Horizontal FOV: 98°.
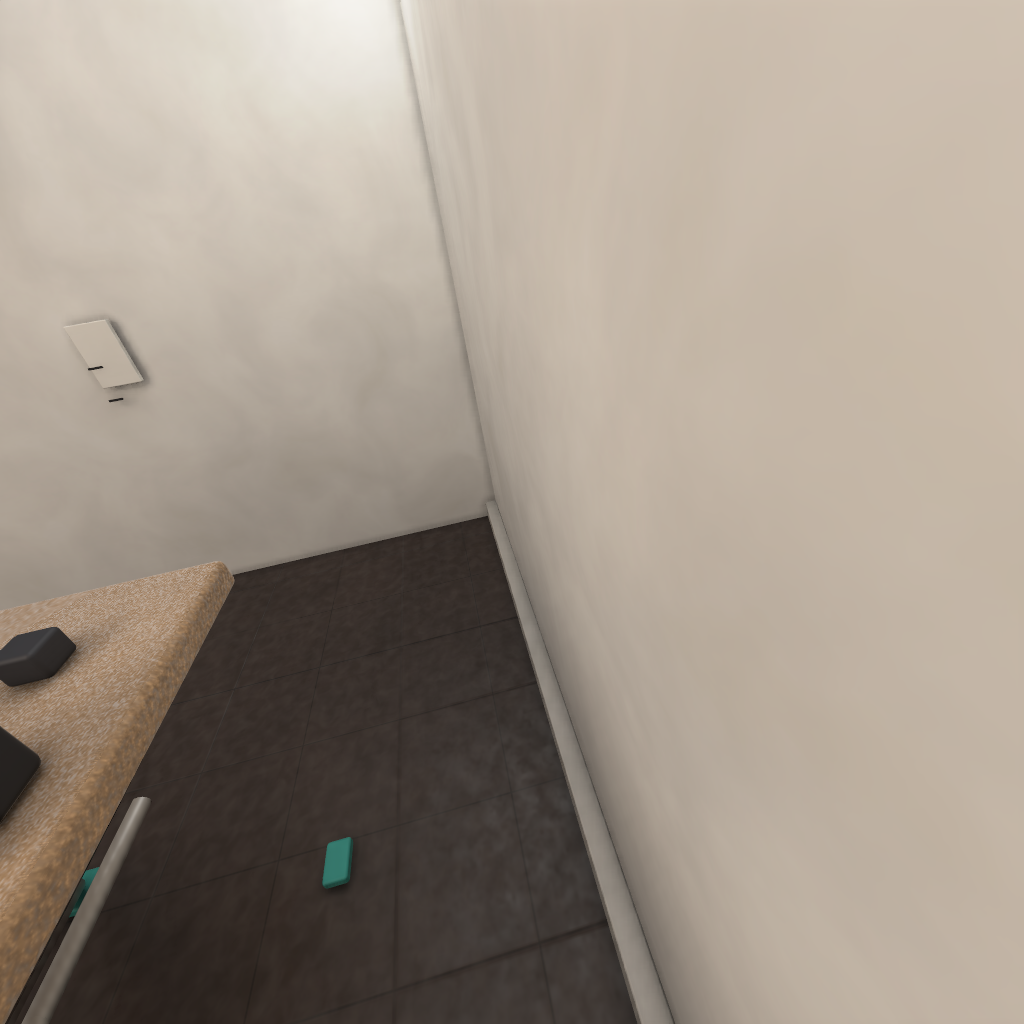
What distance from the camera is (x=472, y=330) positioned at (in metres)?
1.429

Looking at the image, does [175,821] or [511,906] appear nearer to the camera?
[511,906]

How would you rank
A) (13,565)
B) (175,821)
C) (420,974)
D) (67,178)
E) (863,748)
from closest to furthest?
(863,748), (420,974), (175,821), (67,178), (13,565)

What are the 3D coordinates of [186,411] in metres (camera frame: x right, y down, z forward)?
(-1.309, -0.404, 1.771)

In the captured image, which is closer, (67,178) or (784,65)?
(784,65)

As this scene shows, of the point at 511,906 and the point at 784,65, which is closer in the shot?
the point at 784,65

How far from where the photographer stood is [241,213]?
1.496 meters

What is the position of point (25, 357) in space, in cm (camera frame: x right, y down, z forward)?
(-174.5, -55.4, 157.9)

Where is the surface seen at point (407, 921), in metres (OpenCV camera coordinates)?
(-0.229, 0.896, 0.963)

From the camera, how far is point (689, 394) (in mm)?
257

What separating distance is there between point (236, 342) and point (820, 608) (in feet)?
6.655

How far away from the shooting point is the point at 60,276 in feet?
4.875

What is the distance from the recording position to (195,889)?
3.518ft

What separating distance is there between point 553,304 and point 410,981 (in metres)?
1.262

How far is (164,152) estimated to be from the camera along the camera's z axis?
1385 millimetres

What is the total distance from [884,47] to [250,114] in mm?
1919

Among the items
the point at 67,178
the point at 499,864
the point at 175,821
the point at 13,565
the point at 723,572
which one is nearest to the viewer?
the point at 723,572

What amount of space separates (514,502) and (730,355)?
115.8 cm

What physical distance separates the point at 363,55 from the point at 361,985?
2.422m

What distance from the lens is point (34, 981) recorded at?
0.873 meters

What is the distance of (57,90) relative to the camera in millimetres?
1277

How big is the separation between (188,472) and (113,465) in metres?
0.267

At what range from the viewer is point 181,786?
1.298 meters
